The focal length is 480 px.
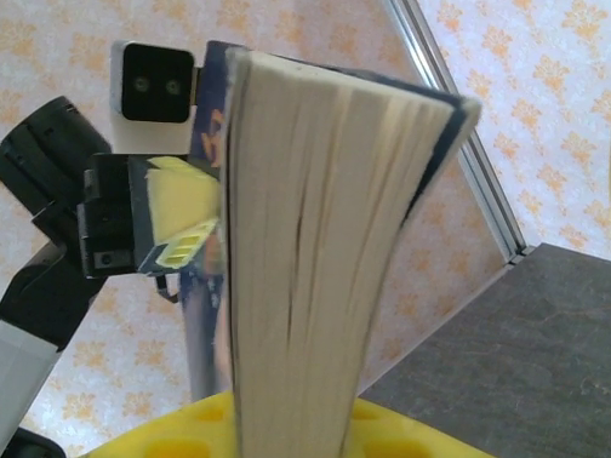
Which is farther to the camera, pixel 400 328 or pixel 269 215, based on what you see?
pixel 400 328

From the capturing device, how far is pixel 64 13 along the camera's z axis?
64.9cm

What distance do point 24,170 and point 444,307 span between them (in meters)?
0.84

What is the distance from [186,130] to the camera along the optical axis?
27.8 cm

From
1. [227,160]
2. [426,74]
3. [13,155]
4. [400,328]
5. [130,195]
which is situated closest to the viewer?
[227,160]

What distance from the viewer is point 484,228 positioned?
3.198 ft

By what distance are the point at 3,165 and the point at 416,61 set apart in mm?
712

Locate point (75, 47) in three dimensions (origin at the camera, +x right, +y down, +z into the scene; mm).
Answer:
(-327, -258, 662)

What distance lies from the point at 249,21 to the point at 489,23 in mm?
359

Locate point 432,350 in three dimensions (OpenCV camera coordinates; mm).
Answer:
(226, 218, 850)

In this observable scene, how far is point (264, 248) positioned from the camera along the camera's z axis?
57 millimetres

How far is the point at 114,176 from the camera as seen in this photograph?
9.78 inches

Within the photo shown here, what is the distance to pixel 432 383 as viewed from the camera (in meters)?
0.79

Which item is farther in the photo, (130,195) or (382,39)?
(382,39)

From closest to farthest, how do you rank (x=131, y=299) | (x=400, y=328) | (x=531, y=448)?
(x=531, y=448), (x=131, y=299), (x=400, y=328)

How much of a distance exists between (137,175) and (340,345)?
0.19 m

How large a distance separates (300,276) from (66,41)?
0.74 m

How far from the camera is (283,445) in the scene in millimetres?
64

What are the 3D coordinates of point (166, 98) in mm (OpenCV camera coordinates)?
(-79, -74, 267)

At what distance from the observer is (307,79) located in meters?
0.05

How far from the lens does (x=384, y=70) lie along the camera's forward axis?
0.83 metres

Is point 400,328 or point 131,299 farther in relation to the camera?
point 400,328

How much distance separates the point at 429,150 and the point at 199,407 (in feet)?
0.19
